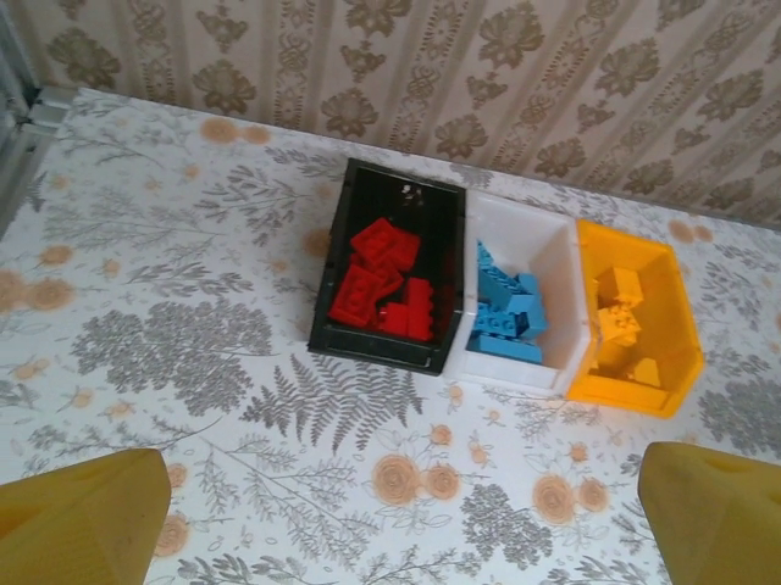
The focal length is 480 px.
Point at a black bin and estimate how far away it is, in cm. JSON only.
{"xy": [372, 352], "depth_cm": 40.8}
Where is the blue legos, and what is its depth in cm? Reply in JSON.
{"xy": [508, 316], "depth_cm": 47.8}
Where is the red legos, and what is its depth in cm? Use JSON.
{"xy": [385, 285], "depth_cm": 45.5}
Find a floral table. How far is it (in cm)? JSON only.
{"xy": [182, 282], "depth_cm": 43.1}
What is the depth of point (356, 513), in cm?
37.7
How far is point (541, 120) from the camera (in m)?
0.571
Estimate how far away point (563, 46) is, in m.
0.492
